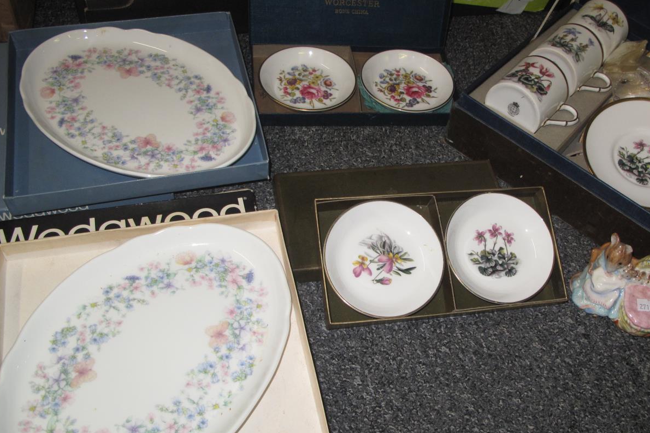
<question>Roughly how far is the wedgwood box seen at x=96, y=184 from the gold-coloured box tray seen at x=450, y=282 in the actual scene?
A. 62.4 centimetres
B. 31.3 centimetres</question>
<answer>B</answer>
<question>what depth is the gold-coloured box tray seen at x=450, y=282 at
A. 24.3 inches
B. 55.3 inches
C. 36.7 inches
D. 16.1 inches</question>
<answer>A</answer>
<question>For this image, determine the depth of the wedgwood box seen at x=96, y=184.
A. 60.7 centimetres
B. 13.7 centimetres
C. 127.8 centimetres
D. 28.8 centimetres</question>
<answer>A</answer>
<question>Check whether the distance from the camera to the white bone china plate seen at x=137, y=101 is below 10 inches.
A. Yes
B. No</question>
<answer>B</answer>
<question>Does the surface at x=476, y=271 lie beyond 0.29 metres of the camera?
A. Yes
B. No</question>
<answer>A</answer>
